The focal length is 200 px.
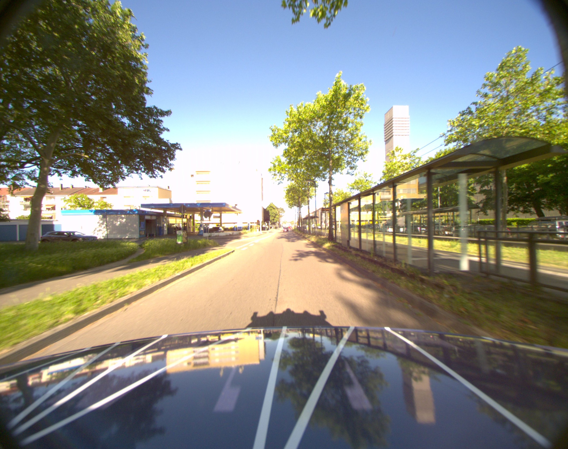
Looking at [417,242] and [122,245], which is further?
[417,242]

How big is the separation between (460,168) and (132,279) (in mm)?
8653

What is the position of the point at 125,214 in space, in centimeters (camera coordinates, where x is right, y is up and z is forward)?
(-2244, 173, 2805)

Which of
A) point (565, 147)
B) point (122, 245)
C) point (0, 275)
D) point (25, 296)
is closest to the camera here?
point (25, 296)

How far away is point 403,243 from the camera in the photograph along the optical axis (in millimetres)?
15308

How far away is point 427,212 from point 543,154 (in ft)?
6.49

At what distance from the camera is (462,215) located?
4.21m

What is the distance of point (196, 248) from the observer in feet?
44.4

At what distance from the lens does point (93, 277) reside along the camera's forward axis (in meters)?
6.53

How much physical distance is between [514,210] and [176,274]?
54.4 metres

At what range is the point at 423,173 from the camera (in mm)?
4264

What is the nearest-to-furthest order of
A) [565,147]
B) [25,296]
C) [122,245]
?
[25,296]
[122,245]
[565,147]

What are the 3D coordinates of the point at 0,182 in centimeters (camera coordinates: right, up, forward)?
(-2240, 346, 1567)

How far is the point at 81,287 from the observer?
209 inches

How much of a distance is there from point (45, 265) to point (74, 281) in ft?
4.55

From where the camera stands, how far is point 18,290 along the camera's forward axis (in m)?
5.35

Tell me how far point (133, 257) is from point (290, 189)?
1193 inches

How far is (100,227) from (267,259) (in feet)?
101

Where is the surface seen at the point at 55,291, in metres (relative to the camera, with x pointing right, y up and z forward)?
(-5.80, -1.64, 5.04)

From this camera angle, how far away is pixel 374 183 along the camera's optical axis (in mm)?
38399

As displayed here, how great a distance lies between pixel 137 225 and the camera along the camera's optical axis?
28271 mm

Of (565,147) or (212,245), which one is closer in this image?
(212,245)

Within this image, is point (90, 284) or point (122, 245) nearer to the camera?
point (90, 284)
